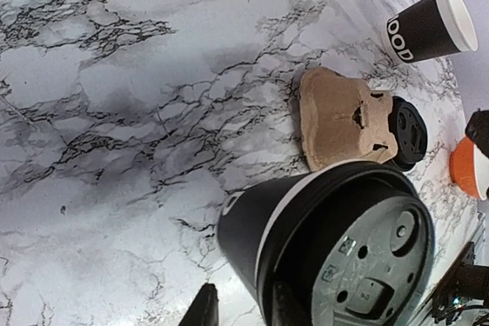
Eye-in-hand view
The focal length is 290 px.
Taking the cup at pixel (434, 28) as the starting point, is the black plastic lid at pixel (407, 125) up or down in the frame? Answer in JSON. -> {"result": "down"}
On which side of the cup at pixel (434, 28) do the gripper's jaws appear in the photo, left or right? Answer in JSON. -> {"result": "left"}
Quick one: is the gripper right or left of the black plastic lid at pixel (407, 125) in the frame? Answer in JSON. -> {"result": "left"}
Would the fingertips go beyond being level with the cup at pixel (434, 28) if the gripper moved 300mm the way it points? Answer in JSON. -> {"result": true}
